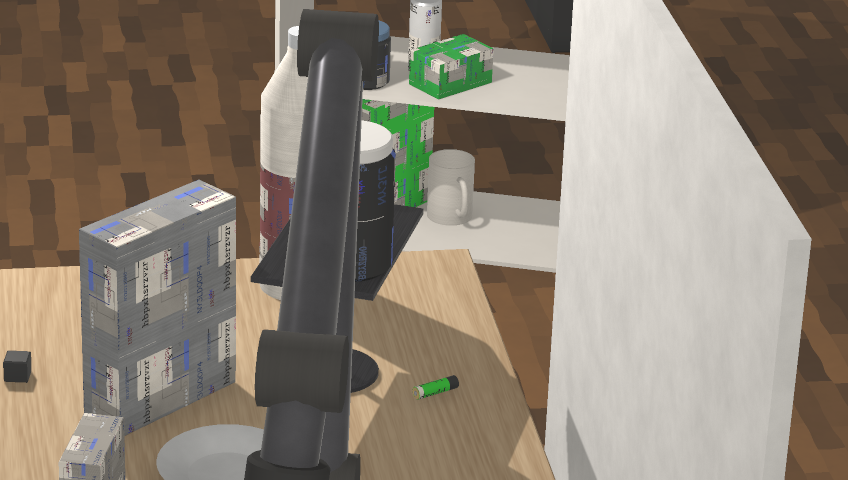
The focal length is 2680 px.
[request] Check whether the spot at pixel <339, 120> lies at a greater depth than the block near <17, 366>.
[reply] No
[request] Determine whether the spot at pixel <177, 123> or the spot at pixel <139, 305> is closer to the camera.
[reply] The spot at pixel <139, 305>
[request] What is the direct line distance between the spot at pixel <339, 120> and the box near <159, 304> in feet? Roughly is fine.
[reply] About 2 feet
[request] Can you tell me whether the spot at pixel <369, 96> or the box near <159, 304> is closer to the camera?
[reply] The box near <159, 304>
[request] Less than 13 feet from the camera: is that where the battery near <435, 387> is?
[reply] Yes
[request] Now find how far the spot at pixel <618, 111> is from the block near <17, 366>. Measure in feet. Roughly is fine.
[reply] About 2 feet
[request] What depth would a depth sensor at the camera report for the spot at pixel <246, 450> in feet? Roughly is fine.
[reply] About 9 feet
[request] depth from camera for the spot at pixel <618, 111>
Measure in feet. Roughly is fine.
[reply] About 9 feet
